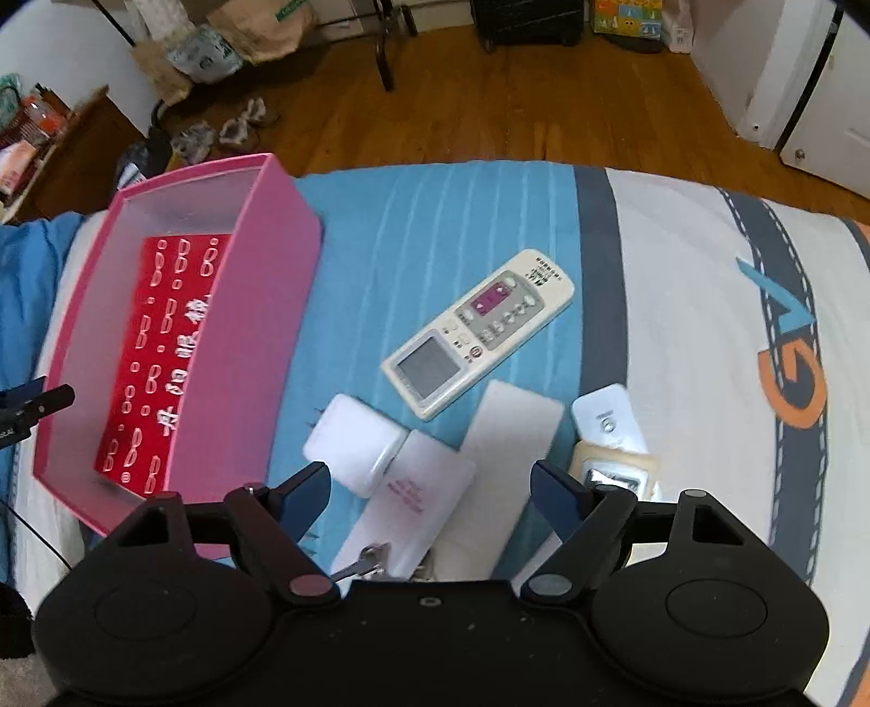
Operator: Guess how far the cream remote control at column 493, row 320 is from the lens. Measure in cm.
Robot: 26.0 cm
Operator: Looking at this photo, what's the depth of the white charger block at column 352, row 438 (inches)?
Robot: 9.7 in
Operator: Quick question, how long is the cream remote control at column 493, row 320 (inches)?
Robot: 5.4 in
